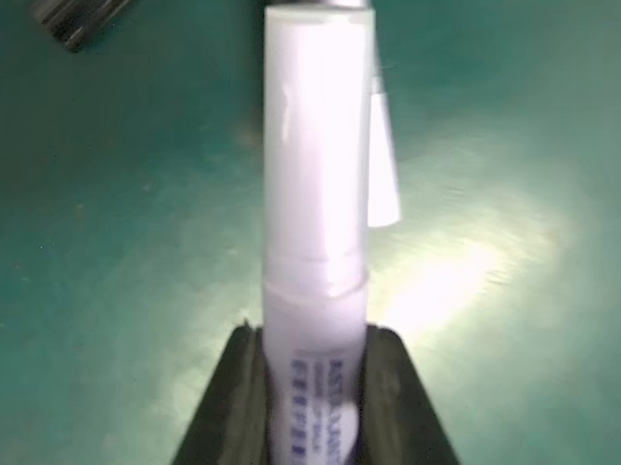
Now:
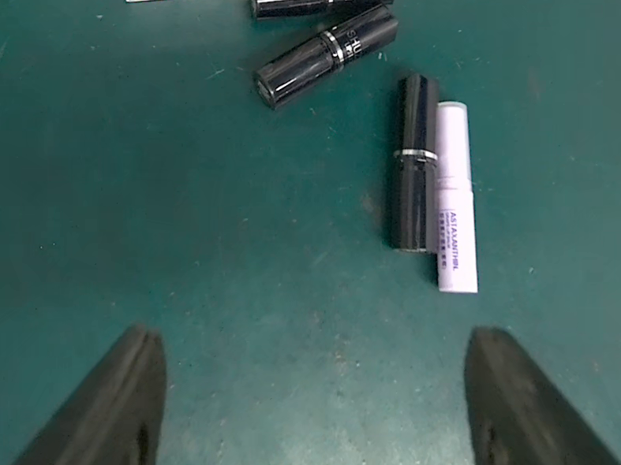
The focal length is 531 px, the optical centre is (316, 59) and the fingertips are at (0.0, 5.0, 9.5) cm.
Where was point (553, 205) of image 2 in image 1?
[495, 66]
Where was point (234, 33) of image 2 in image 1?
out of view
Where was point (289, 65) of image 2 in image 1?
out of view
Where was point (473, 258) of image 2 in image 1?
[392, 180]
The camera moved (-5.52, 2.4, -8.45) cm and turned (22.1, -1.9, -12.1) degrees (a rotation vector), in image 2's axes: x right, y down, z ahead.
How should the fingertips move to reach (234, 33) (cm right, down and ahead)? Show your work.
In image 1: out of view, so can't triangulate
Depth ≈ 26.0 cm
Right of the camera = (x − centre x) × depth ÷ focal length = (234 − 316) × 26.0 ÷ 531 = -4.0 cm
Down from the camera = (y − centre y) × depth ÷ focal length = (33 − 59) × 26.0 ÷ 531 = -1.3 cm
From the fingertips = (right, down, depth) − fingertips = (-4.0, -1.3, 26.0) − (0.0, 5.0, 9.5) = (-4.0, -6.3, 16.5) cm
If I closed now, would that point be between the fingertips? no
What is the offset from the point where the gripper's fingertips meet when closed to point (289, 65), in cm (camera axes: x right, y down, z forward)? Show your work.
In image 1: out of view, so can't triangulate
Depth ≈ 24.6 cm
Right of the camera = (x − centre x) × depth ÷ focal length = (289 − 316) × 24.6 ÷ 531 = -1.3 cm
Down from the camera = (y − centre y) × depth ÷ focal length = (65 − 59) × 24.6 ÷ 531 = 0.3 cm
From the fingertips = (right, down, depth) − fingertips = (-1.3, 0.3, 24.6) − (0.0, 5.0, 9.5) = (-1.3, -4.7, 15.1) cm
If I closed now, would that point be between the fingertips? no
